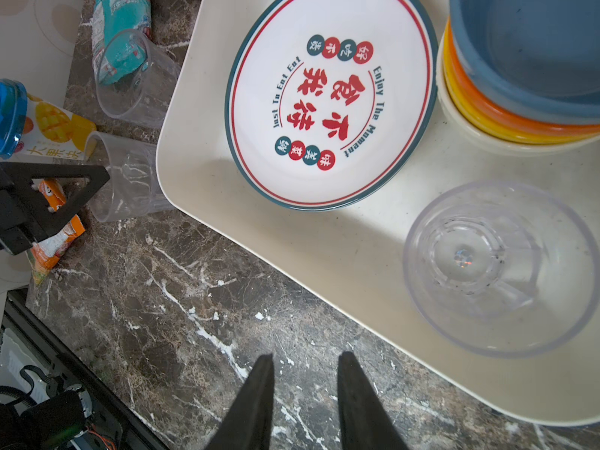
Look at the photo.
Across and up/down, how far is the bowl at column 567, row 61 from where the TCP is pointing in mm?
Right: 131 millimeters and up: 98 millimeters
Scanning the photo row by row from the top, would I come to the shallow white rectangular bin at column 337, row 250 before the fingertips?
Yes
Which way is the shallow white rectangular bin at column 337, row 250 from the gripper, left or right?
Right
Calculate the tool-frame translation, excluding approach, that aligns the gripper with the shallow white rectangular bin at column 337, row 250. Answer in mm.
Right: 33 millimeters and down: 48 millimeters
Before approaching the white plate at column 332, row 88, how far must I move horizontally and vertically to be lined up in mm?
Right: 28 millimeters and up: 87 millimeters
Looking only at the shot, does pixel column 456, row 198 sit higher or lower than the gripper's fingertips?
Higher
